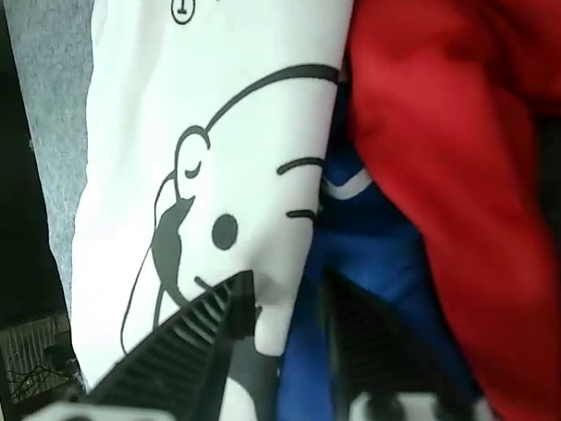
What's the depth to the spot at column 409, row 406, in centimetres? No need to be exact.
Looks like 7 centimetres.

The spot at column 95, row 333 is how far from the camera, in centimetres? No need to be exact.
That's 18 centimetres.

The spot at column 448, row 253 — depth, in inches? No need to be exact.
Its depth is about 4 inches.

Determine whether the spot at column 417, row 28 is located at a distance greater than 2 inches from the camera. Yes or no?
Yes

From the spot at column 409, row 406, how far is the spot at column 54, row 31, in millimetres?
About 368 millimetres, straight-line.

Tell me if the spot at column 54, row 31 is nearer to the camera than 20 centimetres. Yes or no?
No

